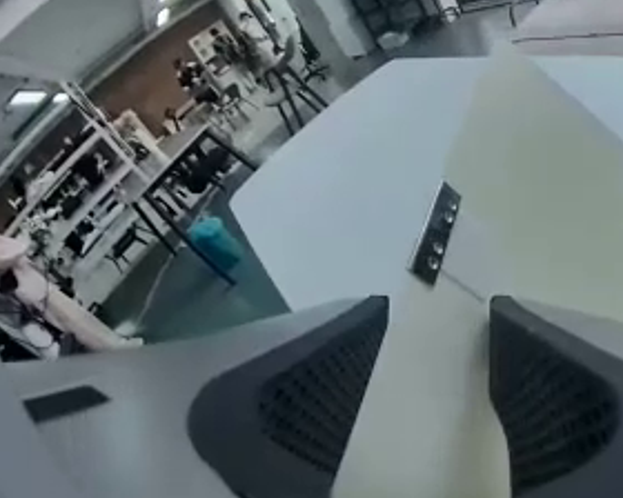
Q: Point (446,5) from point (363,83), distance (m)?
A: 2.84 meters
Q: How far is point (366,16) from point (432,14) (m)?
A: 0.81 meters
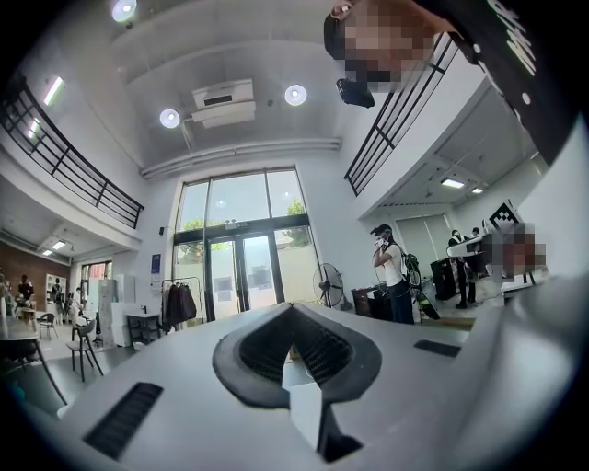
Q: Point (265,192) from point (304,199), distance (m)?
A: 1.01 meters
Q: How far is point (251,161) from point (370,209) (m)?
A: 3.18 meters
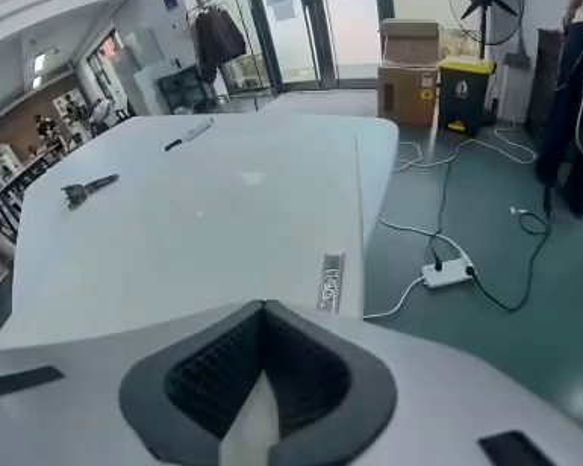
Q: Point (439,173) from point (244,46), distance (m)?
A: 2.79 meters
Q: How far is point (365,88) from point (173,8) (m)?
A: 2.93 meters
